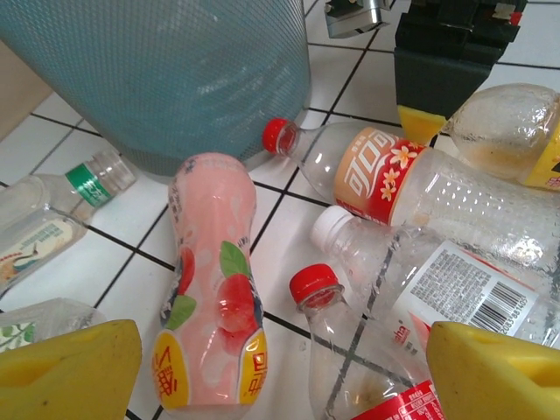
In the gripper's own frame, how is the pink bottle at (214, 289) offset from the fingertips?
3.8 centimeters to the left, 5.5 centimeters down, 8.9 centimeters forward

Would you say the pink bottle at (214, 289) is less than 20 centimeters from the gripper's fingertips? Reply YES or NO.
YES

